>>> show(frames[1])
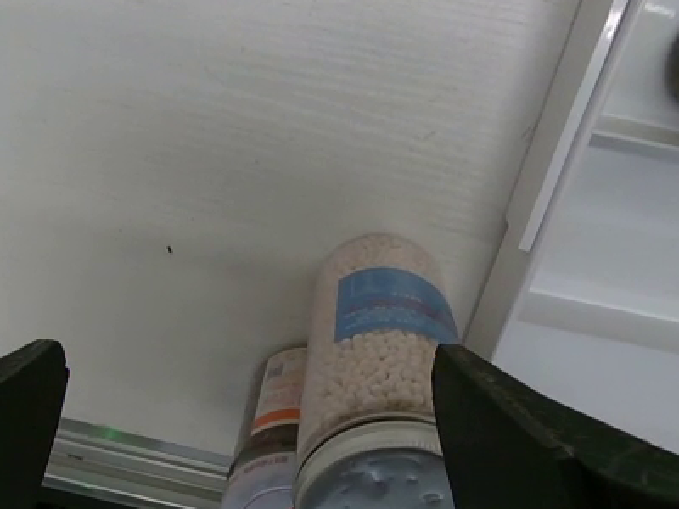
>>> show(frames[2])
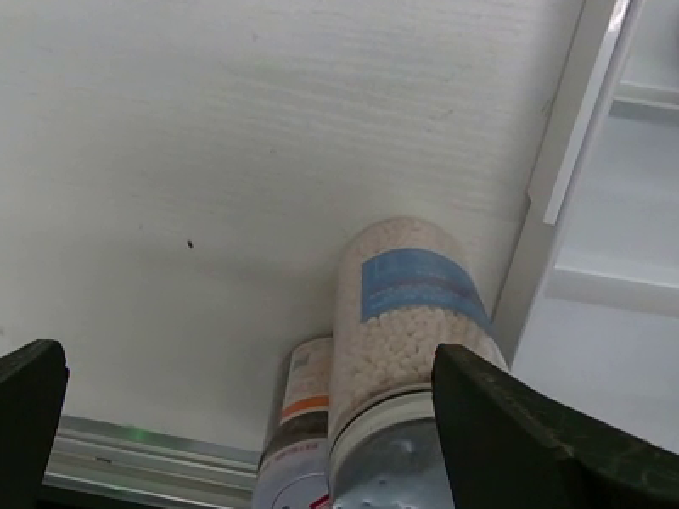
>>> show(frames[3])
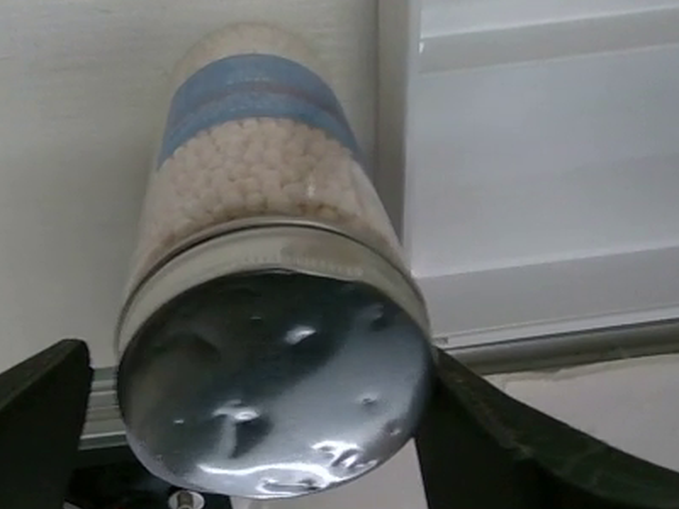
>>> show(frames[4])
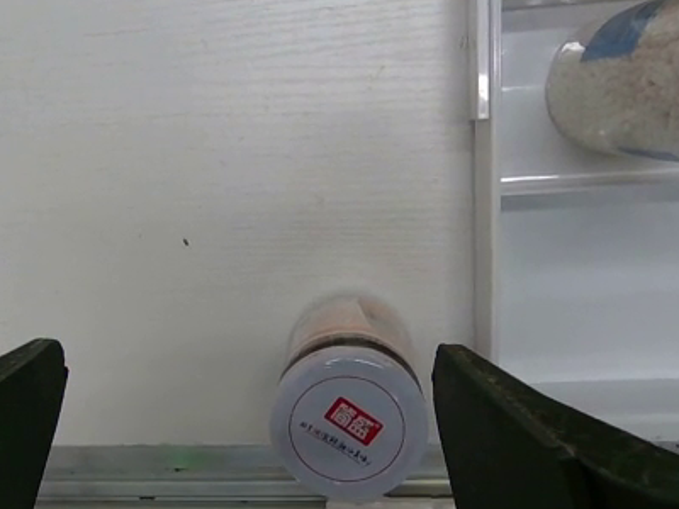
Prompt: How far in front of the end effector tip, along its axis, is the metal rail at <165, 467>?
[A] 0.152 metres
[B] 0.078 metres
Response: [B] 0.078 metres

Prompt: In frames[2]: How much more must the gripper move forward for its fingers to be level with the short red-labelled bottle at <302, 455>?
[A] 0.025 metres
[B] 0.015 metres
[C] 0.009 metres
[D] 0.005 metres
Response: [A] 0.025 metres

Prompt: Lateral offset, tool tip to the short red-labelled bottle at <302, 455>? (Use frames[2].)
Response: 0.018 metres right

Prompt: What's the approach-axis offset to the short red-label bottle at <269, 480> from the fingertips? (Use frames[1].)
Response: 0.018 metres

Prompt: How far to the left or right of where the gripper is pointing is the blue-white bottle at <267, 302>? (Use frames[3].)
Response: 0.005 metres right

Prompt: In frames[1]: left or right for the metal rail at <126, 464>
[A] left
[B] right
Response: [A] left

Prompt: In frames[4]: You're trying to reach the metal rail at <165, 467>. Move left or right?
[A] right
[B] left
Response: [B] left

